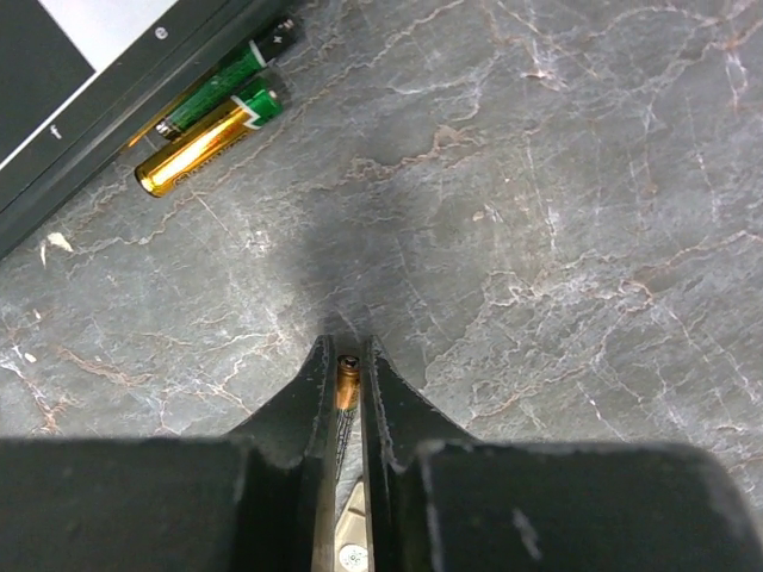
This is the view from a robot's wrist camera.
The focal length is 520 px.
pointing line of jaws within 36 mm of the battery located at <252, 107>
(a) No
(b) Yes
a
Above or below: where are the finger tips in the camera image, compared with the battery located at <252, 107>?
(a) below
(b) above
a
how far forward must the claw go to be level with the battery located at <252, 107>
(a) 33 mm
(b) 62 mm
a
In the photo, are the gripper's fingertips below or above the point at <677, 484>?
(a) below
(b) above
b
